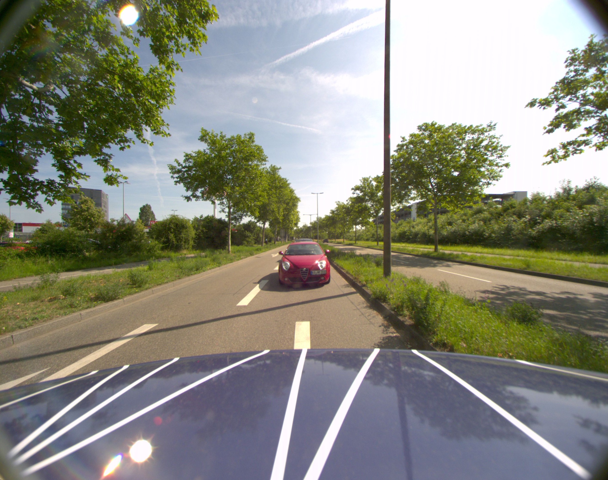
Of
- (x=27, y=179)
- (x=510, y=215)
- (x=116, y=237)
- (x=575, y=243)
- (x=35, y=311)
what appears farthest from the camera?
(x=510, y=215)

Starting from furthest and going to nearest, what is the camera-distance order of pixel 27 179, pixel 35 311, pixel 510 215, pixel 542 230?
pixel 510 215 > pixel 542 230 > pixel 27 179 > pixel 35 311

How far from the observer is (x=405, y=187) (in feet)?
58.6

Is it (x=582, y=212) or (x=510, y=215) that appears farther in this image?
(x=510, y=215)

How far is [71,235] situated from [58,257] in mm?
1435

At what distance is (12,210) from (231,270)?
303 inches

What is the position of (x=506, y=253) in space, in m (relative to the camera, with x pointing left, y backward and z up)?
(-17.72, -18.80, -0.97)

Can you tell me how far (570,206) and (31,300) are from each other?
1444 inches

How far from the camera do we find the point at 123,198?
39.0 m

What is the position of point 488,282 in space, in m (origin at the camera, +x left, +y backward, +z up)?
(-6.94, -8.07, -1.51)

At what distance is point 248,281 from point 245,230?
48.1 m

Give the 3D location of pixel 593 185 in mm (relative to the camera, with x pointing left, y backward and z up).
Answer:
(-29475, -21827, 5827)

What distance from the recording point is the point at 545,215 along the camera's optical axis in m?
21.8

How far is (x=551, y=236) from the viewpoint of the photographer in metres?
19.1

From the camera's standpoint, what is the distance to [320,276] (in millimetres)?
6594

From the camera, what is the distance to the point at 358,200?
34.1 metres

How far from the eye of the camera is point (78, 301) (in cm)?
537

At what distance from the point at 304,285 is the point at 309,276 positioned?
35cm

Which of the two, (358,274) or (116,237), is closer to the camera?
(358,274)

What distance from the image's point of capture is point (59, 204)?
259 inches

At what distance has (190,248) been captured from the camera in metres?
22.8

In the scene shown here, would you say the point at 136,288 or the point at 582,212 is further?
the point at 582,212

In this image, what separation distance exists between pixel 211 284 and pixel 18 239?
35.2ft
